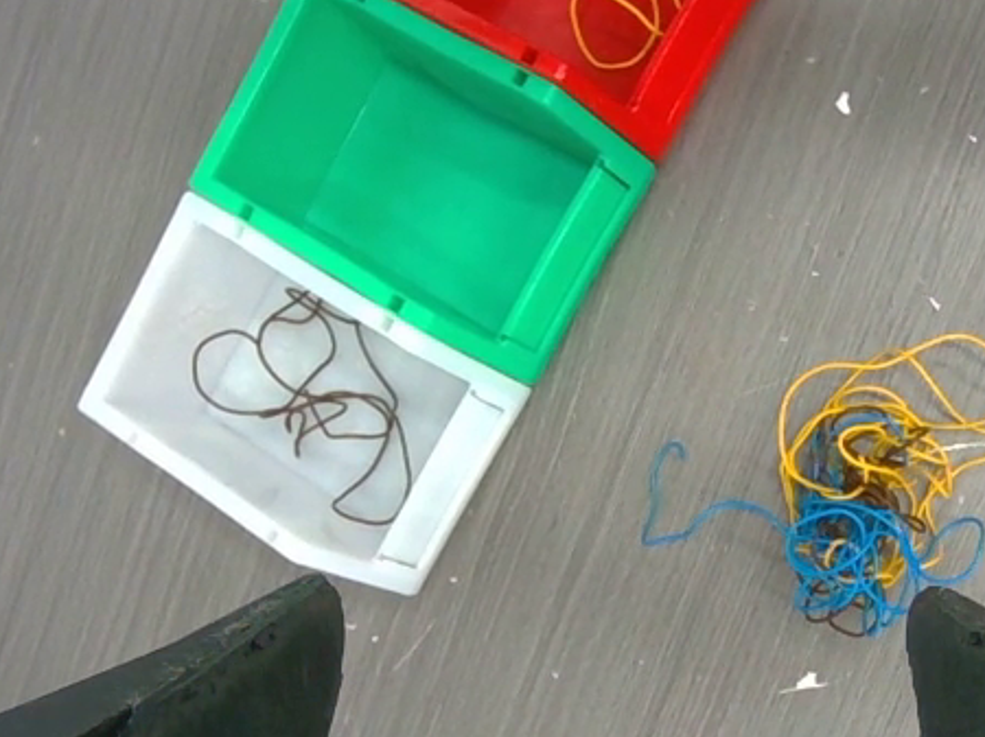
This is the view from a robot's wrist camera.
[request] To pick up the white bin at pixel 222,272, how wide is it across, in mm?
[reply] About 119 millimeters.
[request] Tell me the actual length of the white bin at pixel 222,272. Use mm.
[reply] It's 186 millimeters long.
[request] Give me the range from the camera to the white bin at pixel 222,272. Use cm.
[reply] 47.0 centimeters or so.
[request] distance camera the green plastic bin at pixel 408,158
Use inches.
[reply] I'd estimate 19.6 inches.
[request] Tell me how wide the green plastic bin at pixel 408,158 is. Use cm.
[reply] That'd be about 11.9 centimeters.
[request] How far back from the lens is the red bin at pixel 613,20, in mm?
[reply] The camera is 475 millimeters from the red bin at pixel 613,20.
